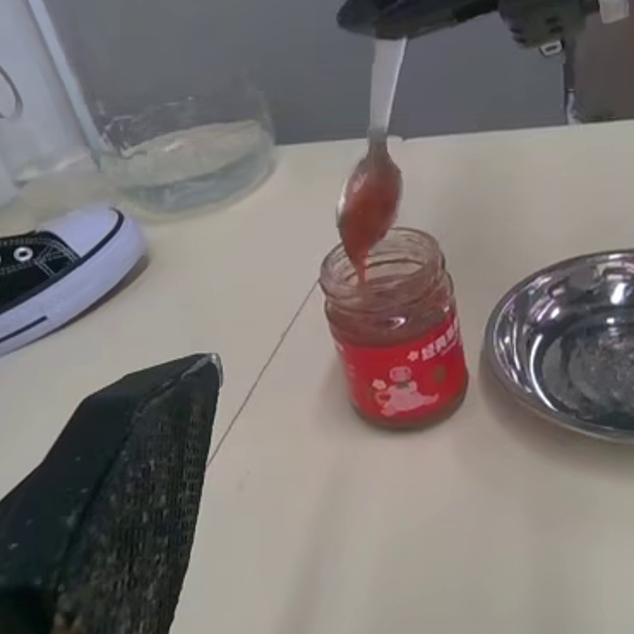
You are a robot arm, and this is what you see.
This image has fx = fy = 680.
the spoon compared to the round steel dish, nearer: The spoon.
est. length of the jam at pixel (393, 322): 85 millimeters.
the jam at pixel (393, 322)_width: 54 millimeters.
